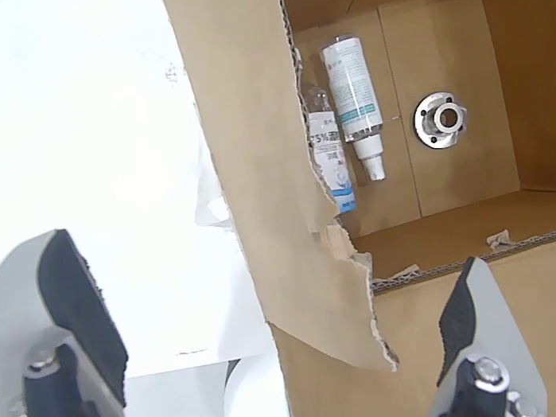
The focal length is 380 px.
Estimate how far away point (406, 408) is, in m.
0.24
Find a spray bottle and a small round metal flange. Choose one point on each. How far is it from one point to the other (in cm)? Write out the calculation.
Spray bottle: pixel (353, 98), depth ≈ 36.0 cm
Small round metal flange: pixel (441, 117), depth ≈ 38.8 cm
Offset across the image ≈ 9.8 cm
Depth offset = 38.8 − 36.0 = 2.8 cm
Straight-line distance = √(offset across the image² + depth offset²) = √(9.8² + 2.8²) = 10.2 cm
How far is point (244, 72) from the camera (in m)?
0.17
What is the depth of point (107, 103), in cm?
38.3
